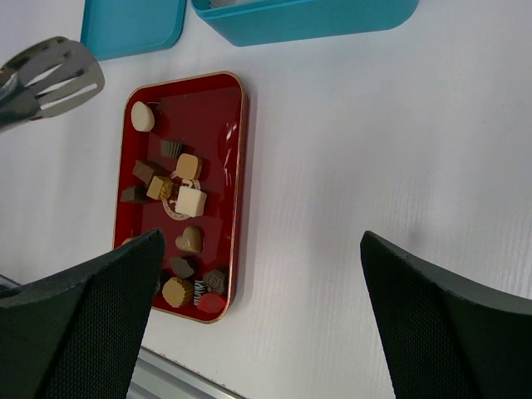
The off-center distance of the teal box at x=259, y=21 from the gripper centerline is 4 mm to the left.
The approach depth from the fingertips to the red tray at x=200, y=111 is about 209 mm.
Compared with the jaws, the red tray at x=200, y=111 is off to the left.
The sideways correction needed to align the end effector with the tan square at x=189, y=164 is 78 mm to the left.
